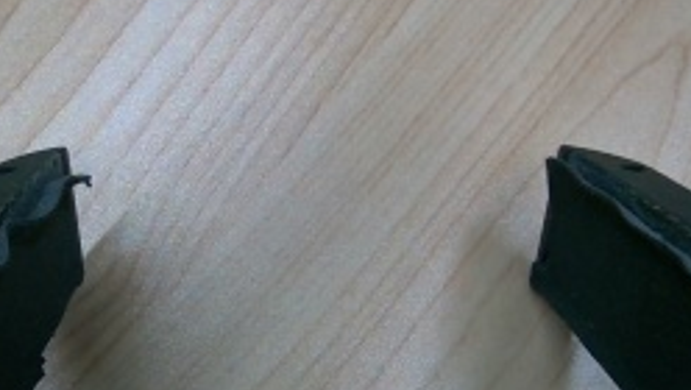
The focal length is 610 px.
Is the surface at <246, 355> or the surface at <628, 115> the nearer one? the surface at <246, 355>
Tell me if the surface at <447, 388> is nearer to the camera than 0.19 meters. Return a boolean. true
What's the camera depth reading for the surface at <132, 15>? 0.121 meters
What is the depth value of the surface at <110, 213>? 0.104 meters
